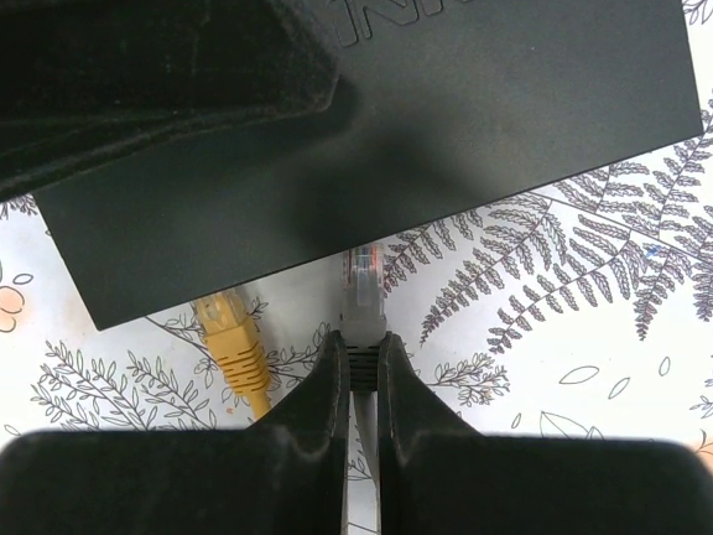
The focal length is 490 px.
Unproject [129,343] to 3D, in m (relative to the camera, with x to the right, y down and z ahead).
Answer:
(-0.074, 0.025, 0.159)

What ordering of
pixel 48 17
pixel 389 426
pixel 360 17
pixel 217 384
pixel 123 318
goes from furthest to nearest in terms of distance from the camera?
pixel 217 384 → pixel 123 318 → pixel 360 17 → pixel 389 426 → pixel 48 17

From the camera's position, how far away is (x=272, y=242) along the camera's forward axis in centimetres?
12.2

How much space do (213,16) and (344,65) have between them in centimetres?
5.2

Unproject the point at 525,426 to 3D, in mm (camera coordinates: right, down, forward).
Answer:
(55, 52, 154)

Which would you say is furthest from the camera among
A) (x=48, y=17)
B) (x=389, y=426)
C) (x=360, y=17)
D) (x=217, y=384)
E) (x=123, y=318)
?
(x=217, y=384)

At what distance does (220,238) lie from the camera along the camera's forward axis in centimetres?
12.3

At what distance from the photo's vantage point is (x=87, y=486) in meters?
0.033

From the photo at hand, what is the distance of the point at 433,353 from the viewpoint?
0.496 ft

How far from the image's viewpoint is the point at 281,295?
0.496ft

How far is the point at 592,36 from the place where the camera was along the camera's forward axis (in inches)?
4.20

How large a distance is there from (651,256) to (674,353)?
1.27 inches

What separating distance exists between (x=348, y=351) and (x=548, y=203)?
7.1cm

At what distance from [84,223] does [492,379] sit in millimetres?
124

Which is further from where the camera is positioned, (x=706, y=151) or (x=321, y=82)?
(x=706, y=151)

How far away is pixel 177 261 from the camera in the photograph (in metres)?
0.125

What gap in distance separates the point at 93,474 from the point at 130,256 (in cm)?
10.2

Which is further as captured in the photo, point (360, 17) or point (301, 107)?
point (360, 17)

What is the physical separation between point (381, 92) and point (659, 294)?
0.334 ft

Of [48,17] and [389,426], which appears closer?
[48,17]

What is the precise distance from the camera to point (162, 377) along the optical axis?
6.31 inches

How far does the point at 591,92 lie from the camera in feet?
0.357

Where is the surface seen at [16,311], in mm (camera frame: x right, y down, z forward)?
(-110, 14, 159)
